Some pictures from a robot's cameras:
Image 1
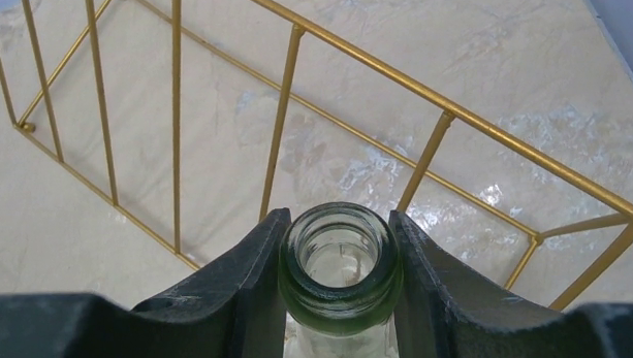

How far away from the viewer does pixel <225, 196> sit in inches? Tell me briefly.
Pixel <225, 196> has a depth from the camera of 17.3 inches.
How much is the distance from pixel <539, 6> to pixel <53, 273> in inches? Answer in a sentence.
Measured in 3D, the distance from pixel <539, 6> to pixel <53, 273> is 21.4 inches.
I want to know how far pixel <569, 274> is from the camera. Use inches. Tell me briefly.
In camera coordinates, pixel <569, 274> has a depth of 13.5 inches.
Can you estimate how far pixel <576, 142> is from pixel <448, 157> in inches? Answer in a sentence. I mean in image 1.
Pixel <576, 142> lies at a distance from pixel <448, 157> of about 4.1 inches.
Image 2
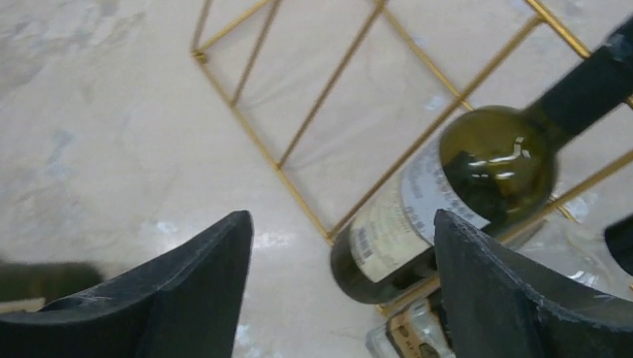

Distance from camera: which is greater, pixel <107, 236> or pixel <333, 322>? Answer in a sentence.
Of pixel <107, 236> and pixel <333, 322>, the more distant from the viewpoint is pixel <107, 236>.
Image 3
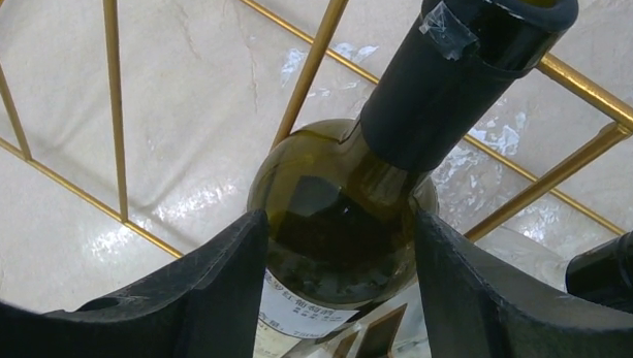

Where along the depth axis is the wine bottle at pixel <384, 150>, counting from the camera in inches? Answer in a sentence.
From the lens, the wine bottle at pixel <384, 150> is about 4.7 inches away.
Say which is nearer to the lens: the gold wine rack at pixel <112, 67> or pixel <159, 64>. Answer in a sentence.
Of pixel <159, 64> and the gold wine rack at pixel <112, 67>, the one nearer the lens is the gold wine rack at pixel <112, 67>.
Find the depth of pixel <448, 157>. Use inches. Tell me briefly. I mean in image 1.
The camera is separated from pixel <448, 157> by 15.1 inches.
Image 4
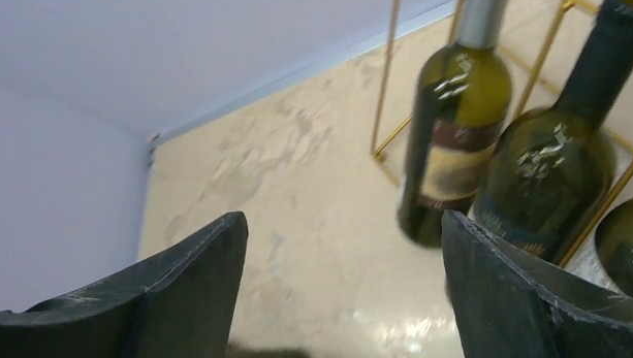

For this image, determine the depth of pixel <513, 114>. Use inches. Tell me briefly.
Along the camera's viewing axis, pixel <513, 114> is 18.3 inches out.
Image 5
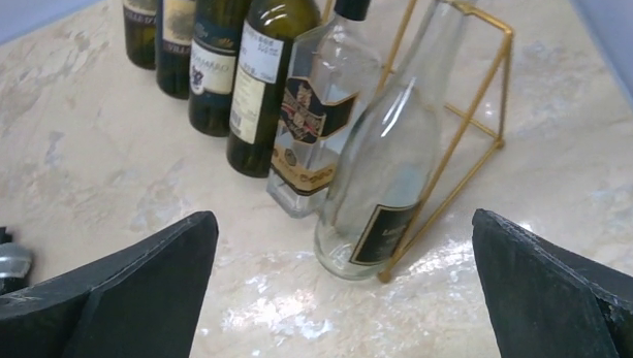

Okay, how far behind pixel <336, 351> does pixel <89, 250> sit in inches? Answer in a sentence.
The difference in camera distance, pixel <89, 250> minus pixel <336, 351>, is 6.1 inches.
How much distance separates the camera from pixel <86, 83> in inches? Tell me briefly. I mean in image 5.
The depth at pixel <86, 83> is 29.2 inches.
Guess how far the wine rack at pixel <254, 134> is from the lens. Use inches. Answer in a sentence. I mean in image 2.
The wine rack at pixel <254, 134> appears at a camera distance of 18.8 inches.
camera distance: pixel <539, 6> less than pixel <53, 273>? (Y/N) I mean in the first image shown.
Y
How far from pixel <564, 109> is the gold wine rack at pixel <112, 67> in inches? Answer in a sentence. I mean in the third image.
The distance from the gold wine rack at pixel <112, 67> to pixel <564, 109> is 11.3 inches.
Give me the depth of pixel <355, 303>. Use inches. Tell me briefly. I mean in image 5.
The camera's distance to pixel <355, 303> comes out to 19.1 inches.
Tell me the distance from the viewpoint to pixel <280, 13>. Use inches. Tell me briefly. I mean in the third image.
Pixel <280, 13> is at a depth of 12.8 inches.
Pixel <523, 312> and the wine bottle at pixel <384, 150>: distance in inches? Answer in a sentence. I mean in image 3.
The distance separating pixel <523, 312> and the wine bottle at pixel <384, 150> is roughly 2.5 inches.
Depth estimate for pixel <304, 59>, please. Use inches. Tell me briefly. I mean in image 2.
The camera's distance to pixel <304, 59> comes out to 19.0 inches.
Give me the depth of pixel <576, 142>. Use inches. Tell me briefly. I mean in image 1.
The camera sees pixel <576, 142> at a depth of 14.0 inches.
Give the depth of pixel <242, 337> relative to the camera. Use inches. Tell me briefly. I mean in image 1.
In camera coordinates, pixel <242, 337> has a depth of 3.0 inches.
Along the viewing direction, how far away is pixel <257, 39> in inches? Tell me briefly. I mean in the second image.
Pixel <257, 39> is at a depth of 19.6 inches.
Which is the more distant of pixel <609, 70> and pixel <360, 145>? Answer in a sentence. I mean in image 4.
Comparing pixel <609, 70> with pixel <360, 145>, the object at greater depth is pixel <360, 145>.
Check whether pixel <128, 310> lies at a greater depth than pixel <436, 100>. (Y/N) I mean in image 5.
N
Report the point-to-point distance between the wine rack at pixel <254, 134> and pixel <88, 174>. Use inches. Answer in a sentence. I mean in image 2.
The distance from the wine rack at pixel <254, 134> to pixel <88, 174> is 7.9 inches.
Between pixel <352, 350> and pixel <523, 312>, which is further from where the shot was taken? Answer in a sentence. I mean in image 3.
Out of pixel <523, 312> and pixel <352, 350>, the one further from the camera is pixel <352, 350>.
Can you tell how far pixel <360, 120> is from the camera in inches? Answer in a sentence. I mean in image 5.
Seen from the camera, pixel <360, 120> lies at a depth of 15.0 inches.
